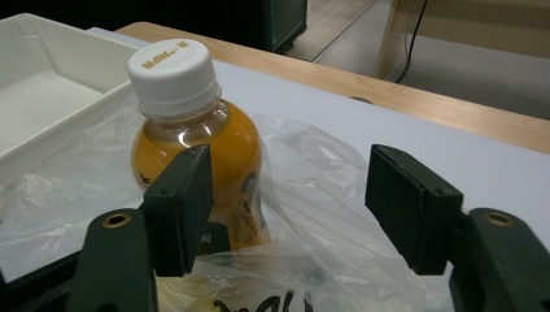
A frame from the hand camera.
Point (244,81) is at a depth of 0.408 m.
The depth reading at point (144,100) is 0.102 m.
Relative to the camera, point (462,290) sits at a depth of 0.068 m.
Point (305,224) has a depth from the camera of 0.225 m.
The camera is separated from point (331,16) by 2.386 m.
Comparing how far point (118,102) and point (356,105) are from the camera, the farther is point (356,105).
